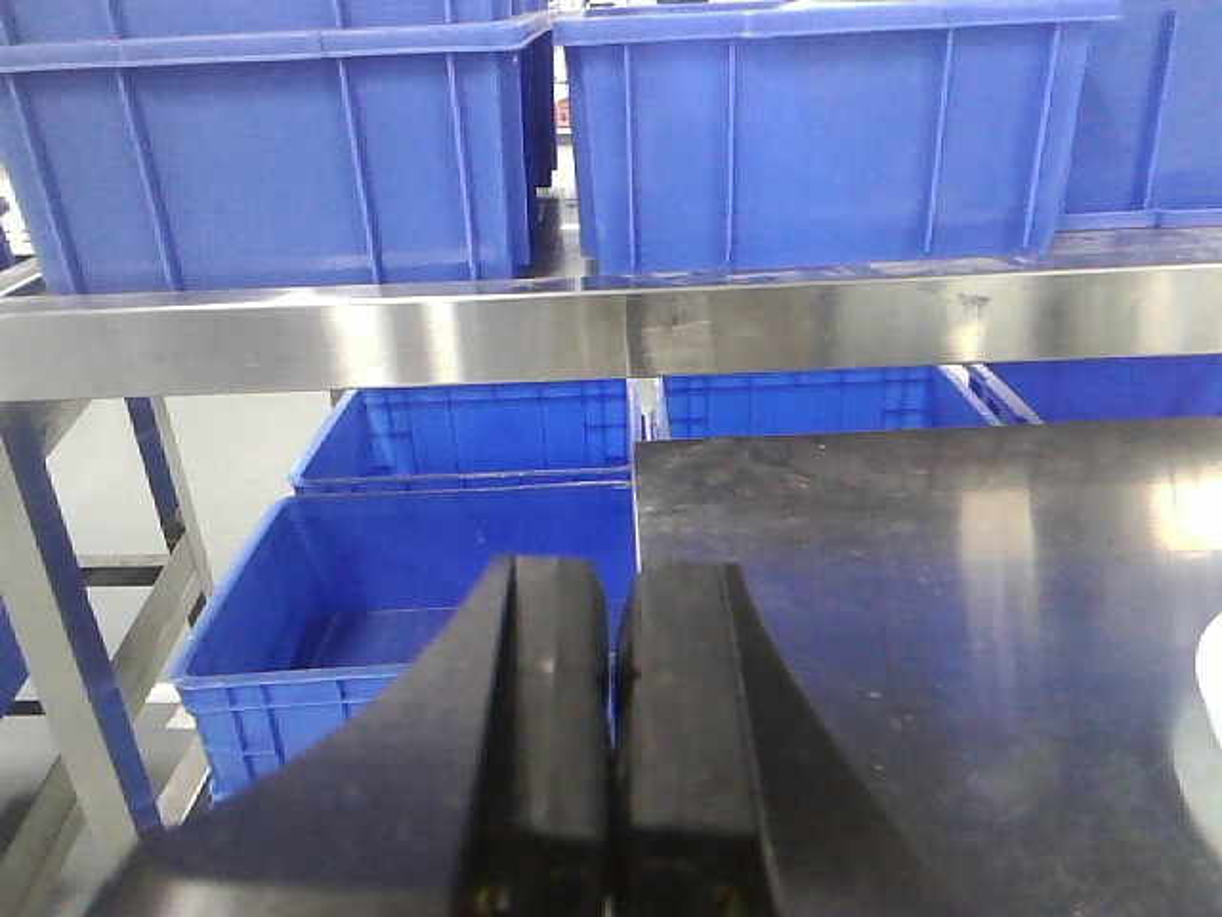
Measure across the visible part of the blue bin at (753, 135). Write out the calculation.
True size ≈ 32.6 cm
Opposite edges: (575, 142), (1071, 124)
Size in the image = sqrt((1071 - 575)^2 + (142 - 124)^2) = 496 px
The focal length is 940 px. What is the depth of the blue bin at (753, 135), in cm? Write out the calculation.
Distance = focal length * true size / size in the image = 940 * 32.6 / 496 = 61.8 cm
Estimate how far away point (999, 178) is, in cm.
63.7
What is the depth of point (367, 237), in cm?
61.9
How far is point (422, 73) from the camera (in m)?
0.579
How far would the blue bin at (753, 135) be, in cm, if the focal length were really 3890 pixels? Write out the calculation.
Distance = focal length * true size / size in the image = 3890 * 32.6 / 496 = 255.7 cm
